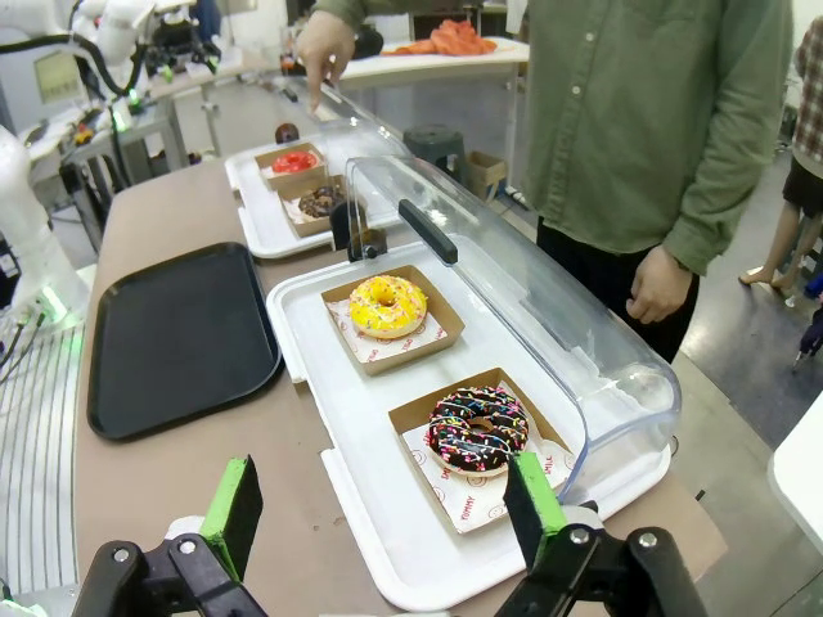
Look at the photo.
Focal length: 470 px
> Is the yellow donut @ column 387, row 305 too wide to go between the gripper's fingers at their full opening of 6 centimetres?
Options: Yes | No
Yes
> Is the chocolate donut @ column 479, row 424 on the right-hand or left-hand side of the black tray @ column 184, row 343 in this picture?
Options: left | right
right
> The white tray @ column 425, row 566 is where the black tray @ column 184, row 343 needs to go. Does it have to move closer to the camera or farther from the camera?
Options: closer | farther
closer
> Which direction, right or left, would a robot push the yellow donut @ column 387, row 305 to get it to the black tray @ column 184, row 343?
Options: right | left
left
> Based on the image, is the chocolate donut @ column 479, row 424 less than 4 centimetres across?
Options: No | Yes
No
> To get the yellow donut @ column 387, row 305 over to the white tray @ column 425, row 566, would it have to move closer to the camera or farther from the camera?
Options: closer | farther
closer
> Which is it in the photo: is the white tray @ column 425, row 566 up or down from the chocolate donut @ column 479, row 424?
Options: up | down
down
